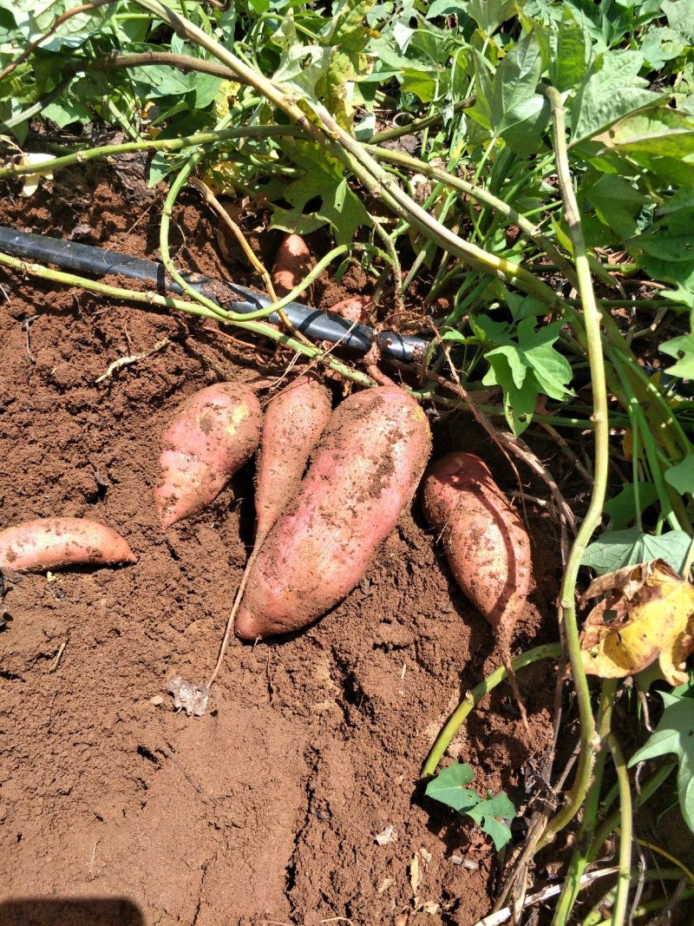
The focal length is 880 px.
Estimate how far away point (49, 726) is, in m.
0.579
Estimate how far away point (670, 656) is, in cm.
49.5
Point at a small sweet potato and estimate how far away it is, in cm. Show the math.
Position in the image: (338, 512)
Edge pixels: (255, 638), (409, 397)
Apparent span = sqrt((409 - 255)^2 + (638 - 397)^2) = 286 px
True span ≈ 19.8 cm
Depth = focal length * true span / apparent span = 880 * 19.8 / 286 = 60.9 cm
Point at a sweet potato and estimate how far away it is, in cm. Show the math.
Position in the image: (282, 468)
Edge pixels: (210, 687), (310, 378)
Apparent span = sqrt((310 - 210)^2 + (687 - 378)^2) = 325 px
True span ≈ 23.4 cm
Depth = focal length * true span / apparent span = 880 * 23.4 / 325 = 63.4 cm
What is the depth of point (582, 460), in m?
0.637
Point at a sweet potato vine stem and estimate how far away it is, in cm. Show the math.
Position in the image: (599, 475)
Edge pixels: (549, 86), (571, 819)
Apparent span = sqrt((571 - 549)^2 + (819 - 86)^2) = 733 px
True span ≈ 39.8 cm
Depth = focal length * true span / apparent span = 880 * 39.8 / 733 = 47.8 cm
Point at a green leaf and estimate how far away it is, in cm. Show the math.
Position in the image: (519, 97)
Edge pixels: (518, 152), (522, 39)
Apparent span = sqrt((522 - 518)^2 + (152 - 39)^2) = 113 px
True span ≈ 6.5 cm
Depth = focal length * true span / apparent span = 880 * 6.5 / 113 = 50.6 cm
